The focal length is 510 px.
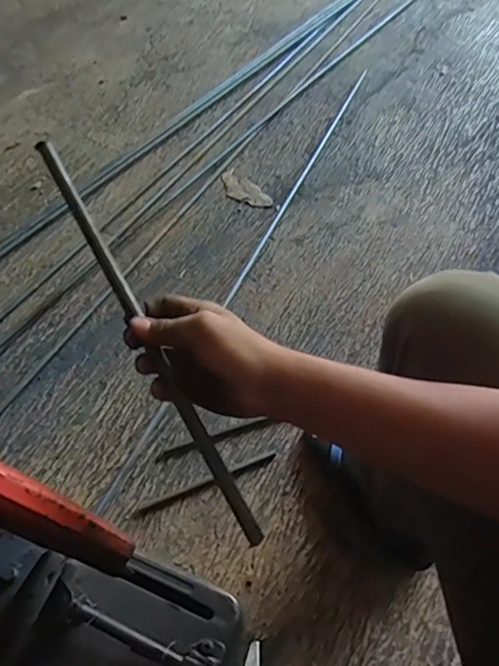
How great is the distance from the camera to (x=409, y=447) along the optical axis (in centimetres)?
34.7

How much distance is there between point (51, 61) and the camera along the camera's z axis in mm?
1564

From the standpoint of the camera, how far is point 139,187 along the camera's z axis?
3.928 feet

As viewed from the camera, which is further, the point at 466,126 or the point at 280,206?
the point at 466,126

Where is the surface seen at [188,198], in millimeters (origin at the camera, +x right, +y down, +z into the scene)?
(-138, -304, 1163)

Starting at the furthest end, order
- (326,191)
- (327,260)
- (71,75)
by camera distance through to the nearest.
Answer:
(71,75) → (326,191) → (327,260)

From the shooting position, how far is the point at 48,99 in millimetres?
1454

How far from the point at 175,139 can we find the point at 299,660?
1.144 metres

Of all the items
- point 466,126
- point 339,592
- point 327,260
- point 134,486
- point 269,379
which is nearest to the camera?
point 269,379

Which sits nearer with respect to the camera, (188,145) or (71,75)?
(188,145)

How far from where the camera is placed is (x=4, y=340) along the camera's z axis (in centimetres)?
96.6

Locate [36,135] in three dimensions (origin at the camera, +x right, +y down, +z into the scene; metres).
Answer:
(-0.560, -0.519, 1.348)

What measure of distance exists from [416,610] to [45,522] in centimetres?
55.3

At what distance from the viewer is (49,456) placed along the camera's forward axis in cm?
83.5

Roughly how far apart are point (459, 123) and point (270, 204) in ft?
1.797

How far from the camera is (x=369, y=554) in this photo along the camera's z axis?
741 millimetres

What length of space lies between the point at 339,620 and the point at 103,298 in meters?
0.697

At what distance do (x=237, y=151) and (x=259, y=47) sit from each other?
506 millimetres

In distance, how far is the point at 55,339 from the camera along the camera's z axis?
97.3 centimetres

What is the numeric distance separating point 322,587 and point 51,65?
159.7 cm

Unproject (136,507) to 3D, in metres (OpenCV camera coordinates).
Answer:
(-0.173, 0.266, 0.783)

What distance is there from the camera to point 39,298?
1015 mm

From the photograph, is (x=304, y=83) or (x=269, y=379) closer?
(x=269, y=379)
